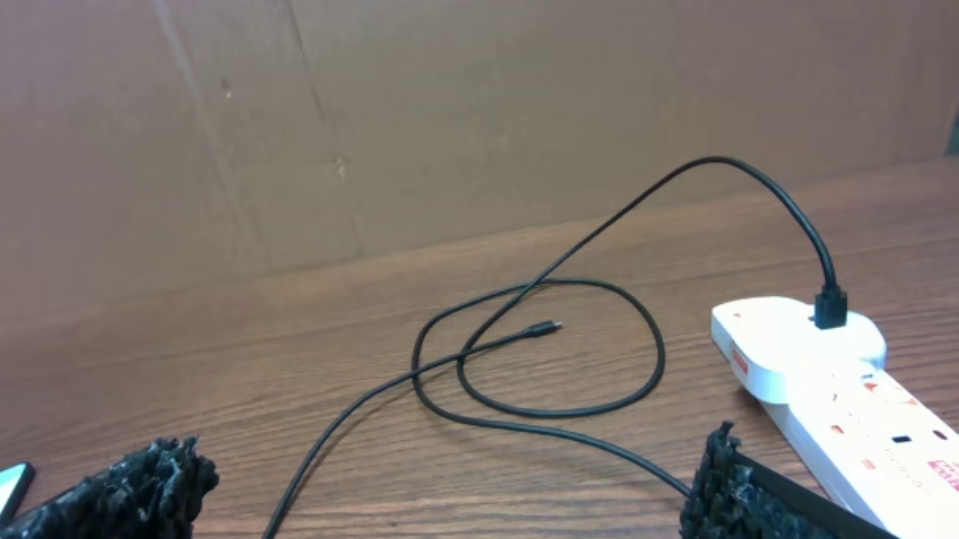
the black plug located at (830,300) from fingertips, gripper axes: 200 mm to the right, 49 mm down, 169 mm forward
